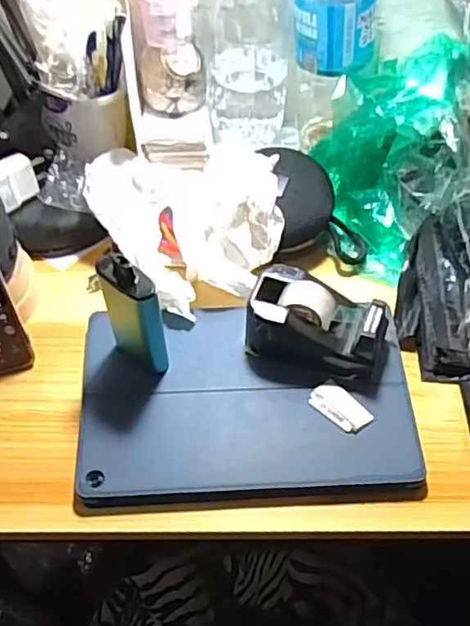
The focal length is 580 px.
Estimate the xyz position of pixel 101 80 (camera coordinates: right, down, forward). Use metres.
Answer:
(-0.101, -0.167, 0.504)

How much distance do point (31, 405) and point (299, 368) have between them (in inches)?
7.99

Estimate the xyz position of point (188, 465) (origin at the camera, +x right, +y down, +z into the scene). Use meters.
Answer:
(-0.033, 0.109, 0.397)

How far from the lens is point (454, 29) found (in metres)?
0.539

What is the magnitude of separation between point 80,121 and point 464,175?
0.312 meters

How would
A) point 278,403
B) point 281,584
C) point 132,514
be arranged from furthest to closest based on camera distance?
point 281,584
point 278,403
point 132,514

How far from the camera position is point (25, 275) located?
481 millimetres

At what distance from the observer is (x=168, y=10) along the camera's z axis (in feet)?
1.626

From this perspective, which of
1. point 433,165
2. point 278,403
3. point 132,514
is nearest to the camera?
point 132,514

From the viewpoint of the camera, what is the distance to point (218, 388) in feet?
1.428

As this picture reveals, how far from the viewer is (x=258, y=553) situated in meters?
0.617

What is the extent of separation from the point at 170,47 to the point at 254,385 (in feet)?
0.882

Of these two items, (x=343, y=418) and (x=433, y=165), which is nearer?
(x=343, y=418)

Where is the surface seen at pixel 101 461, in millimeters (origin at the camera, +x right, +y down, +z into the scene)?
(-92, 104, 390)

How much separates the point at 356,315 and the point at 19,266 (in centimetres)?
26.1

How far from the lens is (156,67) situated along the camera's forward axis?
532 mm

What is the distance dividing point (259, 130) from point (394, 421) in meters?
0.292

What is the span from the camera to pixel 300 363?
0.446 meters

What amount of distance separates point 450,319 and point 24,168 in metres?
0.361

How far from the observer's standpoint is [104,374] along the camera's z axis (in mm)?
437

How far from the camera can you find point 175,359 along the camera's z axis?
44.7cm

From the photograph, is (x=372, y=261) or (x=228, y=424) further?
(x=372, y=261)

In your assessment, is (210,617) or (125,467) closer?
(125,467)
